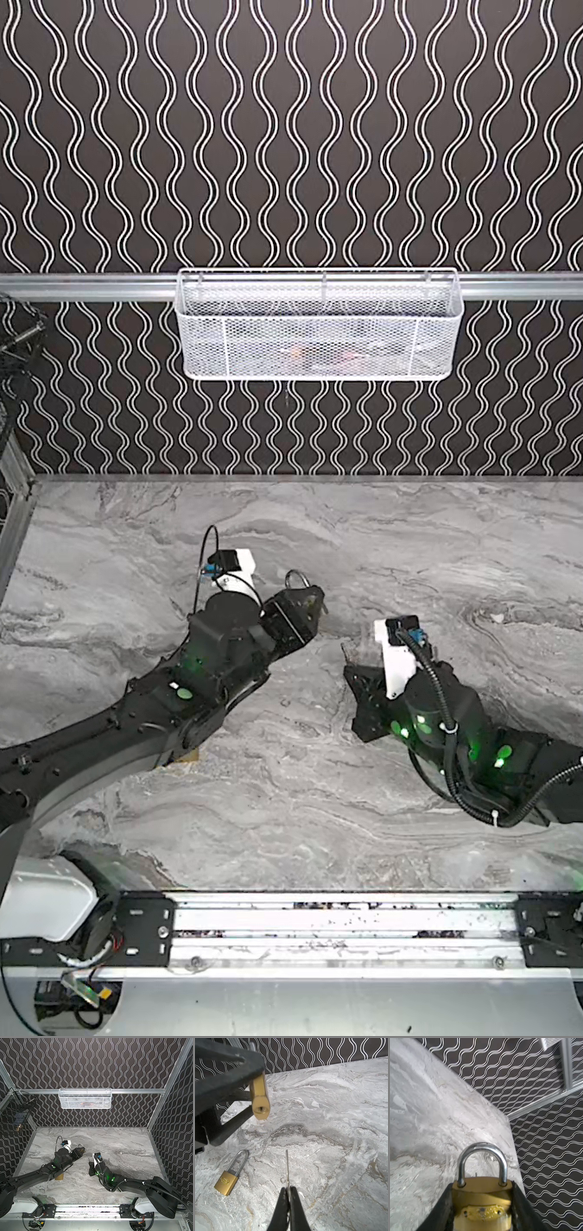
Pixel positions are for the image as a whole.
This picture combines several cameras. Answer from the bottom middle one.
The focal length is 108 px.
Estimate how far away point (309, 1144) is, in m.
0.27
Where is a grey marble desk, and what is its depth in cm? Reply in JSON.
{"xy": [356, 1105], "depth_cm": 28.7}
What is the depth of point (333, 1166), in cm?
22.3
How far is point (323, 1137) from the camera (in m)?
0.27
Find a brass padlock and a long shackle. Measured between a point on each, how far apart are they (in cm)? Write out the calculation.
Brass padlock: pixel (260, 1101), depth ≈ 9.5 cm
Long shackle: pixel (226, 1182), depth ≈ 28.0 cm
Offset in the image plane ≈ 20.1 cm
Depth offset = 28.0 − 9.5 = 18.5 cm
Straight-line distance = √(offset in the image plane² + depth offset²) = √(20.1² + 18.5²) = 27.3 cm
